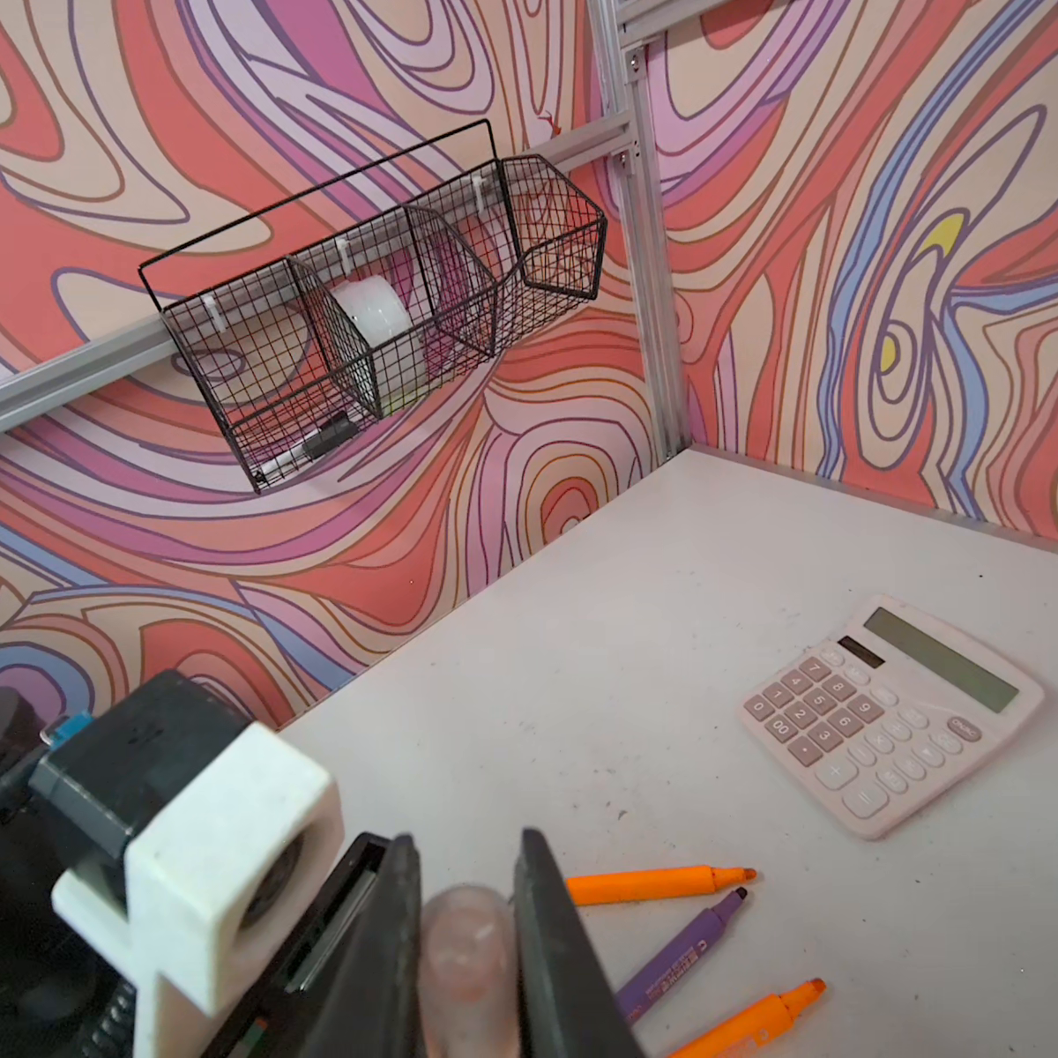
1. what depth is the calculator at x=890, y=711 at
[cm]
That's 40 cm.
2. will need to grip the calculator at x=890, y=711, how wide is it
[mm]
150 mm
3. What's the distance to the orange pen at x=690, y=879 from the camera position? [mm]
I'd say 371 mm.
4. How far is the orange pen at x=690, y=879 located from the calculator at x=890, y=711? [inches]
I get 7 in.
